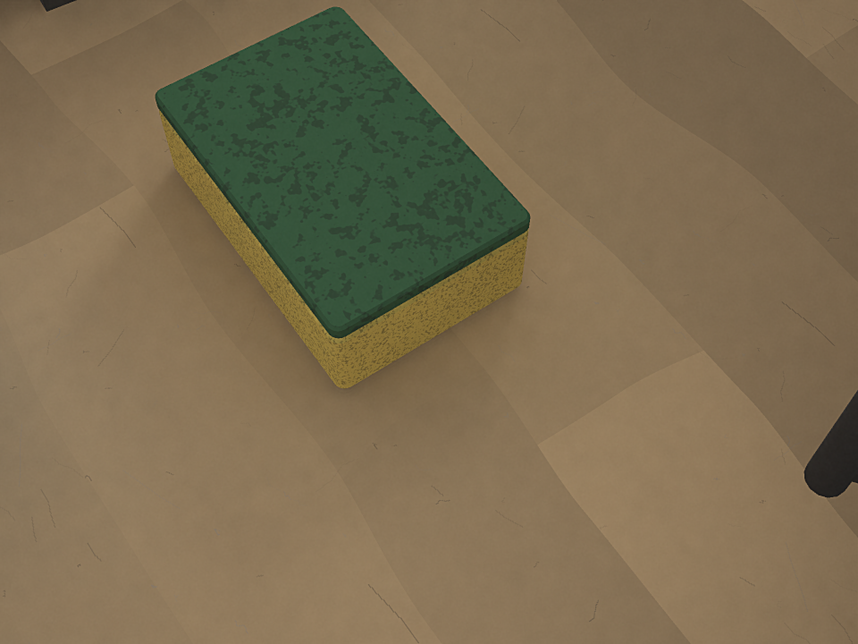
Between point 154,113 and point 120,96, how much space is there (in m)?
0.016

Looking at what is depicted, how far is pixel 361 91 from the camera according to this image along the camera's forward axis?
380 mm

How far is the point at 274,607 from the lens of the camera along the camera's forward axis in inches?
12.99

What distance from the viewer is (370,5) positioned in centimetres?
45.3

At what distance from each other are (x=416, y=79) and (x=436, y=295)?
11.5 centimetres

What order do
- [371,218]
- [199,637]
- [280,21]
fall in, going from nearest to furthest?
[199,637] → [371,218] → [280,21]

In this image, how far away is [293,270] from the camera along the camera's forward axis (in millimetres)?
344

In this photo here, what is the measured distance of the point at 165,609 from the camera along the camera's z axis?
329mm

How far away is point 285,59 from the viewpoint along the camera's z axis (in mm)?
387

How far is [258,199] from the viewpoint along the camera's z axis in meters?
0.357

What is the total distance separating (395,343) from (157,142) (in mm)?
125

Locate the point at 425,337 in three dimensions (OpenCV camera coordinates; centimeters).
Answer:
(-0.1, 0.5, 37.1)

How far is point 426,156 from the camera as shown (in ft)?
1.203

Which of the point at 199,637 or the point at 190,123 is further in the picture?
the point at 190,123

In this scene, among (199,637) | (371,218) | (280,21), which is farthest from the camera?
(280,21)

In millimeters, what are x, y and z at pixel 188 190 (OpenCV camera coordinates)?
(-83, -45, 406)

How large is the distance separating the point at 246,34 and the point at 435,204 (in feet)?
0.443

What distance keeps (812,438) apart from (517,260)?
10.6 centimetres

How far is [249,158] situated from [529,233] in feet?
0.321

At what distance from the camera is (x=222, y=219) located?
385 millimetres

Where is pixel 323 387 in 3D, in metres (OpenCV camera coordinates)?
(-0.033, 0.021, 0.366)

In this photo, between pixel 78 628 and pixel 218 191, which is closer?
pixel 78 628

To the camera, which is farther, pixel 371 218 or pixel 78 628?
pixel 371 218
